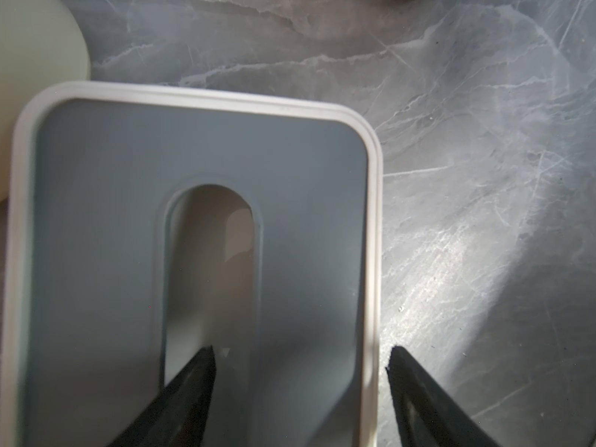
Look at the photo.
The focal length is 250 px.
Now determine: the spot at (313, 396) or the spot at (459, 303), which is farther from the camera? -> the spot at (459, 303)
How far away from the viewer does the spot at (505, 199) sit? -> 0.164 m
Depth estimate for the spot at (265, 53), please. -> 0.149 m
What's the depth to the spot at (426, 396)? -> 0.072 m
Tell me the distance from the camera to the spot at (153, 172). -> 0.086 m
